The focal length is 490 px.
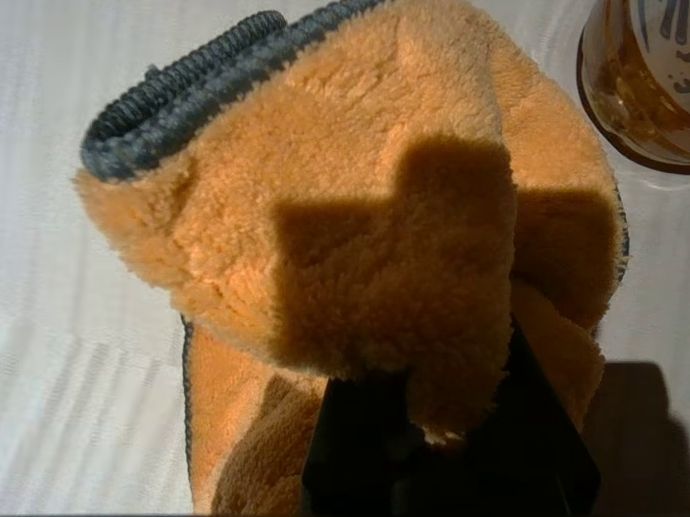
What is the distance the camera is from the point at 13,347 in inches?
6.86

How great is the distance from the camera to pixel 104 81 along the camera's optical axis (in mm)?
172

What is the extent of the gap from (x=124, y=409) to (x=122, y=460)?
0.017 m

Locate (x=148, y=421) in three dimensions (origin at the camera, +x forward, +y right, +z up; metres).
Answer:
(0.167, -0.066, -0.055)

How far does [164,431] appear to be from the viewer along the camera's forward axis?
0.167m

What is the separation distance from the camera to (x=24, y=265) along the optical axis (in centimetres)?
17.4

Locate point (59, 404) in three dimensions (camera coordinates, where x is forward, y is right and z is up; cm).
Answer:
(17.1, -9.6, -4.9)

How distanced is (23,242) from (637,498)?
22.2 cm

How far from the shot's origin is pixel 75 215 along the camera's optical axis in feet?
0.566

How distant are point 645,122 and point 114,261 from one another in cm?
17.0

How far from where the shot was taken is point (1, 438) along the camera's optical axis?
174 millimetres

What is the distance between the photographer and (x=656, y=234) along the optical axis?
148 mm

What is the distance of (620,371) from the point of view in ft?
0.491

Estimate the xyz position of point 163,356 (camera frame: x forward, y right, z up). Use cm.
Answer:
(16.7, -6.0, -3.3)

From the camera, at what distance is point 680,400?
146 millimetres

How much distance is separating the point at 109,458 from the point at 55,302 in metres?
0.056

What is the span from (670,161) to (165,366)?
0.172m

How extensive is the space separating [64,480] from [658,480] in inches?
7.75
